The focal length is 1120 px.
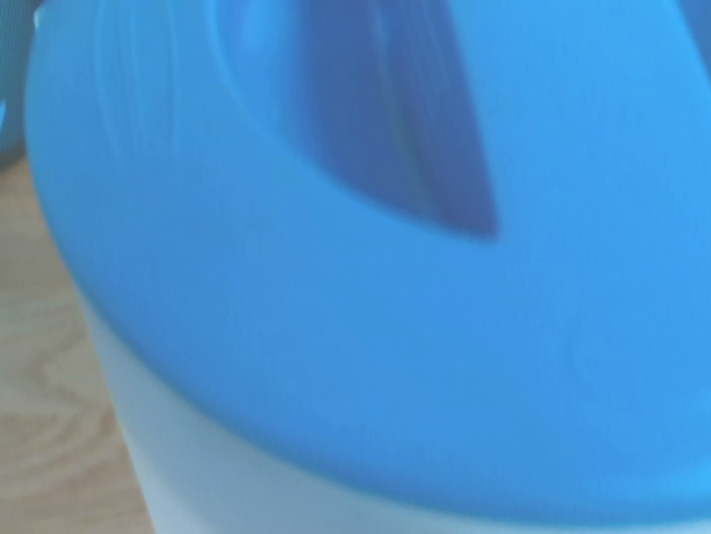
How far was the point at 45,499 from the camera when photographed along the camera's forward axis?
1.128 feet

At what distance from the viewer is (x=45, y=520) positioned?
1.114ft

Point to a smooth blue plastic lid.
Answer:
(473, 193)

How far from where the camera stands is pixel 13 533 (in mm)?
336

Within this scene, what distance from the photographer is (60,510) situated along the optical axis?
1.121ft
